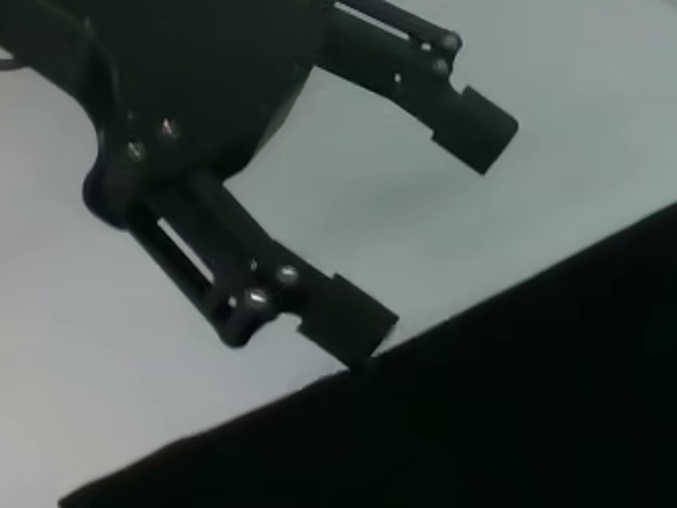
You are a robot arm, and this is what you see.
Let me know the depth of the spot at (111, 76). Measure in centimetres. Maybe 31 cm.
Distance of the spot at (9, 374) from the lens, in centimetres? 46 cm or so.
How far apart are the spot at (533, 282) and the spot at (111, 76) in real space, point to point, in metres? My estimate is 0.19 m.
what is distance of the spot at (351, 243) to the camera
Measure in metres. Depth: 0.48 m.
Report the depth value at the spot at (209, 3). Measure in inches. The spot at (209, 3) sits about 13 in away.
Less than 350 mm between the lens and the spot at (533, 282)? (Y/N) N.
